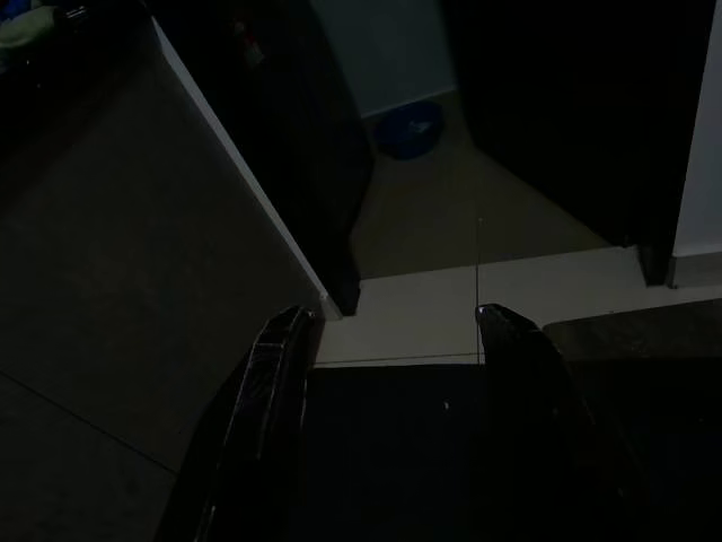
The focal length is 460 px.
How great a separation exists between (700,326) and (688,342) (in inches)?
1.65

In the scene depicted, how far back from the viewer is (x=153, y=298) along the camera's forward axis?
2.184ft

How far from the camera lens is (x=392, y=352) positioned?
103.8 centimetres

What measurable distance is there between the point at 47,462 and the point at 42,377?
0.309 feet

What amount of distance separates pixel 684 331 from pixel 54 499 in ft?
3.30

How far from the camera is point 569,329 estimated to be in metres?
0.91

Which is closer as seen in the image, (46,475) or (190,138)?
(46,475)

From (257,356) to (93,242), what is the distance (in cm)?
60.5

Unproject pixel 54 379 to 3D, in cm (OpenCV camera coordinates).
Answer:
(-35.5, 13.2, 52.4)

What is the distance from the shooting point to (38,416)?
0.50m

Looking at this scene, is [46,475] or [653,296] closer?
[46,475]

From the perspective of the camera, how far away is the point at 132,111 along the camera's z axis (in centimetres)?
66.6

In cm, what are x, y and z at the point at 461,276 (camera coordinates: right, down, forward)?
(24.2, 2.4, 111.2)

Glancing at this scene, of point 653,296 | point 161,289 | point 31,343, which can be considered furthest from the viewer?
point 653,296

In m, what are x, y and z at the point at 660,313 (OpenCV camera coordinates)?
(0.577, 0.092, 0.875)

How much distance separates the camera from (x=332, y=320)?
117.2 centimetres

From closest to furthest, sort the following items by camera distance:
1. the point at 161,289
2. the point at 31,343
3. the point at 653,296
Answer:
the point at 31,343 < the point at 161,289 < the point at 653,296

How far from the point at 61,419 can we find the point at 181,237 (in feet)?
1.01

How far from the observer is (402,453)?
2.870ft

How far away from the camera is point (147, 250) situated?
665 millimetres

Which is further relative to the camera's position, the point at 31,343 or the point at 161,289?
the point at 161,289

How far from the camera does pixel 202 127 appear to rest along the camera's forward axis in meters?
0.80

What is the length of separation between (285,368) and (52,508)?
23.54 inches
